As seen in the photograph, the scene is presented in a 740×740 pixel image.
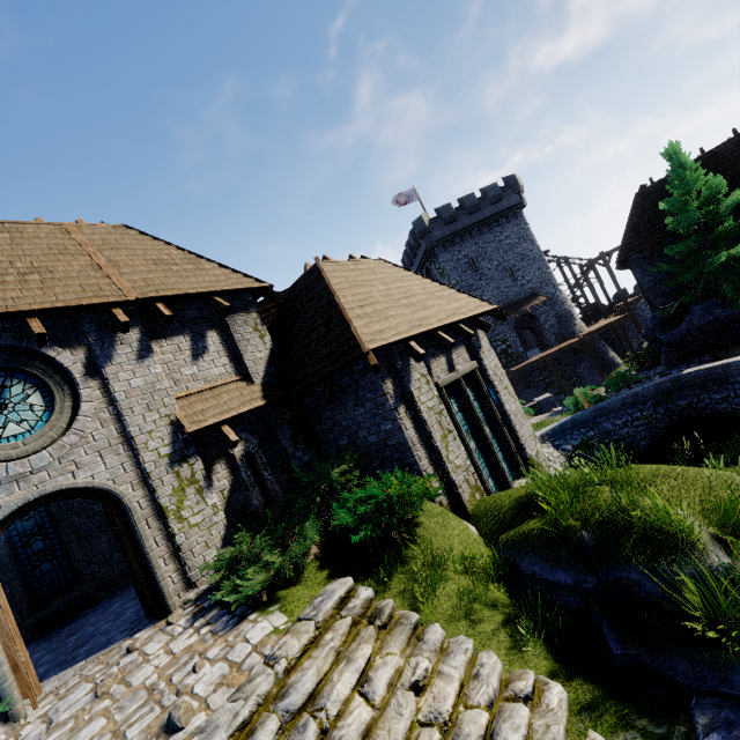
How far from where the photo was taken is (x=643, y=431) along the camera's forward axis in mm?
14477

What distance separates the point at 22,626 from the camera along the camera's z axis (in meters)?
9.12

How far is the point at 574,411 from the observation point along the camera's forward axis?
56.6ft

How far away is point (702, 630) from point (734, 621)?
32 centimetres

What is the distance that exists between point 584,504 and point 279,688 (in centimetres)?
479

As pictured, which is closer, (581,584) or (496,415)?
(581,584)

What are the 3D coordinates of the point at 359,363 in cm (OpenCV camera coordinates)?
(-25, -14, 841)

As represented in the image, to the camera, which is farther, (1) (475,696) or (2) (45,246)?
(2) (45,246)

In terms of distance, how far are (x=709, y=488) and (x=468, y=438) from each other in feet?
16.8

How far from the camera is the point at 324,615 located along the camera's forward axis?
5.14m

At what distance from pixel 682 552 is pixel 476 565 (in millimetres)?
3098

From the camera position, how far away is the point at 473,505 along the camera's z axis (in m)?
8.48

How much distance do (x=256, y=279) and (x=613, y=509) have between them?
30.7ft

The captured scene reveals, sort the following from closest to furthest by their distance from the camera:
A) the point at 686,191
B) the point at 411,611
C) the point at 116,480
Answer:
the point at 411,611
the point at 116,480
the point at 686,191

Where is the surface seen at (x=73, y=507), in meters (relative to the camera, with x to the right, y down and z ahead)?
(-8.42, 3.89, 10.51)

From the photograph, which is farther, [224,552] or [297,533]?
[297,533]

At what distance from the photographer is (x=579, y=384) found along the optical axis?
35.4m

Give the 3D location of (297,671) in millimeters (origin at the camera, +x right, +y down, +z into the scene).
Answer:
(-876, 3651, 4484)

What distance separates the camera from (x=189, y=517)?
727cm

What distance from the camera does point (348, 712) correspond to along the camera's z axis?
408 centimetres

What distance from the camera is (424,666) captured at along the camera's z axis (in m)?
4.48

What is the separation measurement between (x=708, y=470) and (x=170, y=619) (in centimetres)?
889

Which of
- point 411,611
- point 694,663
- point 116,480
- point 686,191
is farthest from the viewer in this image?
point 686,191
